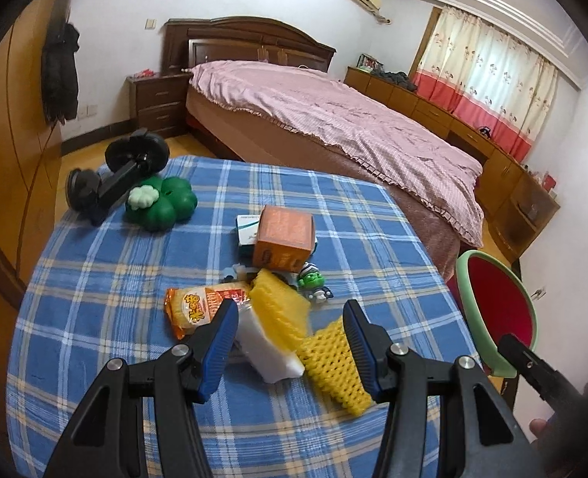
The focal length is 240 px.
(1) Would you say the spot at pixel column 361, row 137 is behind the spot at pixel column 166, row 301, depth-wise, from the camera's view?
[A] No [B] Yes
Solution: [B] Yes
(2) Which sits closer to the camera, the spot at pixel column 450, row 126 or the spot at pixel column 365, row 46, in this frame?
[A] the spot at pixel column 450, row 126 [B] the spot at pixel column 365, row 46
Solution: [A] the spot at pixel column 450, row 126
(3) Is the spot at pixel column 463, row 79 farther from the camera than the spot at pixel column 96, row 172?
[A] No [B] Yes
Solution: [B] Yes
